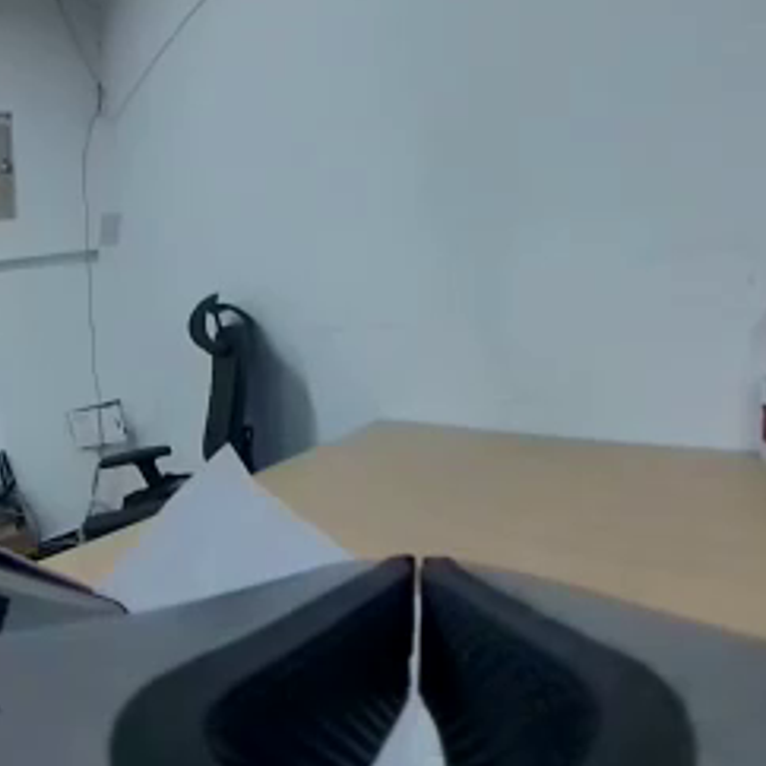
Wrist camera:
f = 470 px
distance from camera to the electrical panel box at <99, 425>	203.6 centimetres
